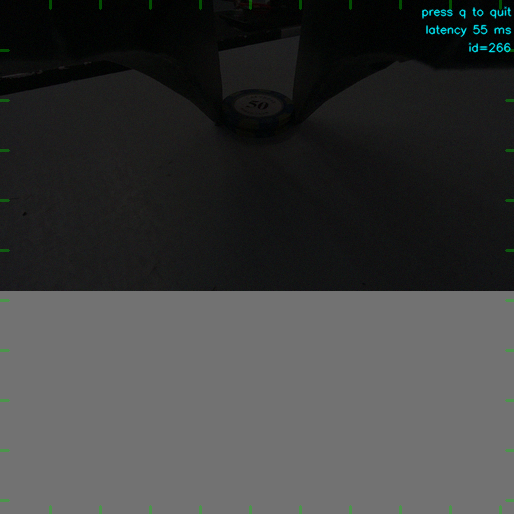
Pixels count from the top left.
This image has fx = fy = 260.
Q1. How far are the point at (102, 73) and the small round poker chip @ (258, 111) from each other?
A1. 14.1cm

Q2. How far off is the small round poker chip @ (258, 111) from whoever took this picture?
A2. 14.0cm

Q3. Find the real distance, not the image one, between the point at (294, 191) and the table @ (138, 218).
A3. 6.0cm

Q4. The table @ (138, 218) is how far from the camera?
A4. 9.4cm

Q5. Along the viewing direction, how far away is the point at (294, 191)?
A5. 10.6cm

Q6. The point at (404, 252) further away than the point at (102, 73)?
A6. no

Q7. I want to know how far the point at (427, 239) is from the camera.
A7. 8.9cm

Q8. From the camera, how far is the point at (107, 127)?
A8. 14.1cm

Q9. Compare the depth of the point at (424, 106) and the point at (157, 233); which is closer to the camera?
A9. the point at (157, 233)

